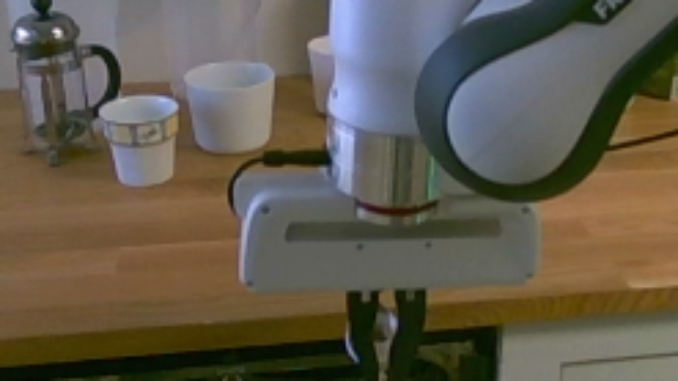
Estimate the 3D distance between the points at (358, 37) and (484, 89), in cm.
12.6
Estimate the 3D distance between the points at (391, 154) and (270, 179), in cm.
8.8
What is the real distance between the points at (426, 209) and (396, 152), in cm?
5.9
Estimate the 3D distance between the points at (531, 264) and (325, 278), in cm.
13.9
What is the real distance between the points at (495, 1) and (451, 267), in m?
0.210
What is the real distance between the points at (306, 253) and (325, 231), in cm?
1.9
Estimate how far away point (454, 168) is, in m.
0.566
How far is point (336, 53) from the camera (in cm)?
66.1
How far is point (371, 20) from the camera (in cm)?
63.0
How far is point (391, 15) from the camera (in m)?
0.625
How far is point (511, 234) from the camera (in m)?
0.729
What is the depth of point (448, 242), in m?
0.727
